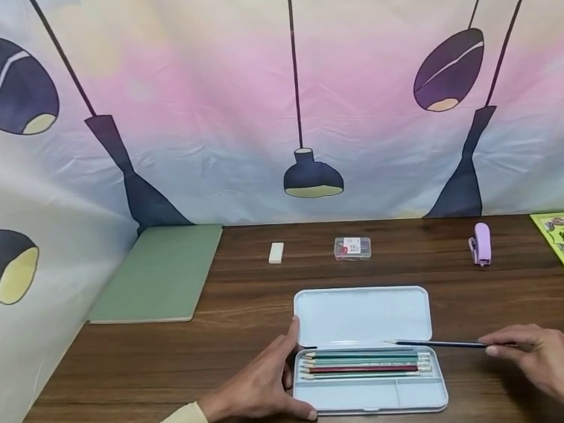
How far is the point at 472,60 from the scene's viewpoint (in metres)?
0.457

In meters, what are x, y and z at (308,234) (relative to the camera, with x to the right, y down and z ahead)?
(0.057, 0.053, 0.745)

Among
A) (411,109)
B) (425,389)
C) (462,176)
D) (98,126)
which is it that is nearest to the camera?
(425,389)

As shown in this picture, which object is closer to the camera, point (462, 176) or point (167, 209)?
point (462, 176)

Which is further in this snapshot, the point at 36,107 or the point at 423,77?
the point at 36,107

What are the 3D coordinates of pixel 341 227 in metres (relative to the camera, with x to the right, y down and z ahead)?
(0.130, 0.039, 0.752)

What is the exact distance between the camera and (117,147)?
60.7cm

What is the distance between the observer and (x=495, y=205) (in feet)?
2.233

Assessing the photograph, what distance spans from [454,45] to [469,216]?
0.436 metres

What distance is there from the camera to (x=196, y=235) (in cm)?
78.2

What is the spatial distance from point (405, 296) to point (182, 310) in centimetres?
37.2

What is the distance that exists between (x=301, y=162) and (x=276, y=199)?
129 mm

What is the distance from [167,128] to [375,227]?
45.5 centimetres

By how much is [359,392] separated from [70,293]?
1.530 feet

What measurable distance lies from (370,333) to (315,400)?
124 millimetres

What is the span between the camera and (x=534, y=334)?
390 mm

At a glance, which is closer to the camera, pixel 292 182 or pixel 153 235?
pixel 292 182

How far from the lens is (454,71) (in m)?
0.464

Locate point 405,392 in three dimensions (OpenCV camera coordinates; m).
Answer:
(0.162, 0.262, 0.449)

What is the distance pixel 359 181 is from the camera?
2.103ft

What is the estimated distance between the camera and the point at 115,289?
2.207 ft

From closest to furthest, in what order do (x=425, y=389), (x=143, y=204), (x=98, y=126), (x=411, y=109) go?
(x=425, y=389) → (x=411, y=109) → (x=98, y=126) → (x=143, y=204)

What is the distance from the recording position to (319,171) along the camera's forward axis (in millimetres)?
617
